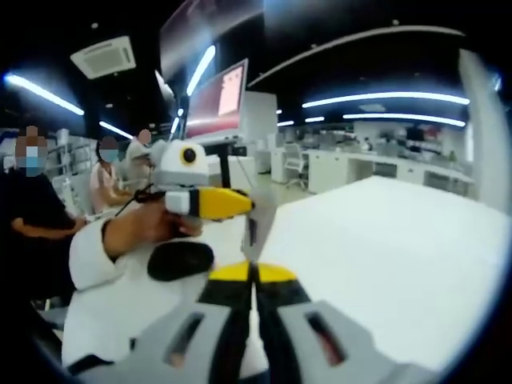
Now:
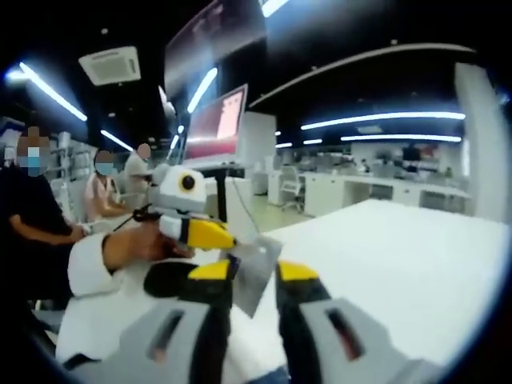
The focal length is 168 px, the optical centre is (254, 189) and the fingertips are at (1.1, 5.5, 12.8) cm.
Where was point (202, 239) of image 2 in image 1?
[214, 208]
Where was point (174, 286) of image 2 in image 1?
[181, 266]
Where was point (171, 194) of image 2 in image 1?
[173, 169]
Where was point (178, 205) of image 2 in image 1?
[181, 180]
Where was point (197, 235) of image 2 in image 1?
[209, 205]
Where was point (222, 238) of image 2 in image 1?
[239, 202]
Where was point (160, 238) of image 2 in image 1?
[165, 217]
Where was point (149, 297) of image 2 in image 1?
[154, 281]
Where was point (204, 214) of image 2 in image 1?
[210, 186]
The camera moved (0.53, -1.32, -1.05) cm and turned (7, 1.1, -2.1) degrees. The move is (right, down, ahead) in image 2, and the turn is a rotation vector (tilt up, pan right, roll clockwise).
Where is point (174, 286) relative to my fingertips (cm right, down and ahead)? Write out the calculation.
In image 1: (181, 266)
Lens distortion: too large to triangulate
Estimated depth ≈ 19.0 cm
Right of the camera ≈ -11.3 cm
Down from the camera ≈ 13.7 cm
Offset = (right, down, depth) - fingertips = (-11.3, 13.7, 19.0) - (1.1, 5.5, 12.8) = (-12.4, 8.2, 6.2) cm
If I closed now, would that point be between the fingertips? no
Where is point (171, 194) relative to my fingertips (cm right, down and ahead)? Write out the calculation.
In image 1: (173, 169)
Lens distortion: small
Corrected for the turn = (173, 169) rotated by (-7, -1.1, 2.1) degrees = (170, 187)
Disparity in y = 187 - 194 = -7 px, too small to triangulate
Estimated depth ≈ 22.3 cm
Right of the camera ≈ -12.1 cm
Down from the camera ≈ 0.6 cm
Offset = (right, down, depth) - fingertips = (-12.1, 0.6, 22.3) - (1.1, 5.5, 12.8) = (-13.2, -4.9, 9.5) cm
If I closed now, would that point be between the fingertips? no
